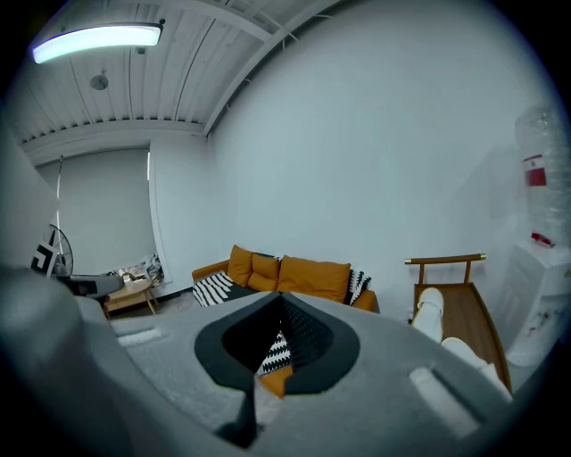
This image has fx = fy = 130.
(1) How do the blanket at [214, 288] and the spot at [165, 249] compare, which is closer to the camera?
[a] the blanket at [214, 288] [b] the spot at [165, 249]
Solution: a
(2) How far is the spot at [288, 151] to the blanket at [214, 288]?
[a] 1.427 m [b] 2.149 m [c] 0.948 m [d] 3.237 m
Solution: a
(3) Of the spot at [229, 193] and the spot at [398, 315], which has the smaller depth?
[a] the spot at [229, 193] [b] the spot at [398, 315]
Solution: b
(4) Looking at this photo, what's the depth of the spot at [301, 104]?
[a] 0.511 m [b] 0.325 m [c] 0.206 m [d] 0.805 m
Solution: d
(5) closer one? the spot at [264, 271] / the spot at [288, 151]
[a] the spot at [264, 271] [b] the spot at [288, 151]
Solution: b
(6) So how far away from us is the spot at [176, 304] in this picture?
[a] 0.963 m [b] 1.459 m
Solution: b
